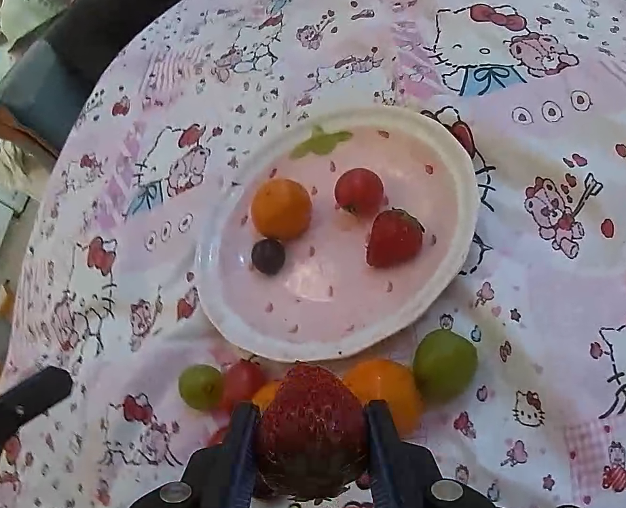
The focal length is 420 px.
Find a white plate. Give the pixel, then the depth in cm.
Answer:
(322,301), 26.5 cm

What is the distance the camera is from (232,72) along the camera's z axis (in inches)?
17.79

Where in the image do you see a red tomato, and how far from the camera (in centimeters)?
(359, 190), 26.7 centimeters

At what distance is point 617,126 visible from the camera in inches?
7.79

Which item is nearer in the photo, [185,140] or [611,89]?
[611,89]

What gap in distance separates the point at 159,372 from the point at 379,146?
0.228 meters

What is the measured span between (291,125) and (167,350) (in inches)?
8.16

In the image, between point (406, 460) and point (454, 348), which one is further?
point (454, 348)

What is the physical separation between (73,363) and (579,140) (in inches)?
17.26

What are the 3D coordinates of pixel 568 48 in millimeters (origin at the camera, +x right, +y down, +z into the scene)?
(190, -163, 246)

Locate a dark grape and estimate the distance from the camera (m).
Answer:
[269, 255], 0.289 m

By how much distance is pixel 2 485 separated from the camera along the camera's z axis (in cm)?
26.1

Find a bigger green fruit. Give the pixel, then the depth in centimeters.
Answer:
(445, 363), 18.1 centimeters

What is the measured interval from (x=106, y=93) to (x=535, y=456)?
601 millimetres

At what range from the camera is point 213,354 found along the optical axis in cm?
27.5

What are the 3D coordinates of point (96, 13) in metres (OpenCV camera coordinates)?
(-0.426, -0.501, 0.660)

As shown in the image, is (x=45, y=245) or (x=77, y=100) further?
(x=77, y=100)

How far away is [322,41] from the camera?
414 mm

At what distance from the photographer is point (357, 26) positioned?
0.397 meters

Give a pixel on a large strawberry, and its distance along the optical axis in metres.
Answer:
(311,433), 0.096 metres

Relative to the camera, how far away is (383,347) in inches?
8.60

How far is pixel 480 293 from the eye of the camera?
0.202 m
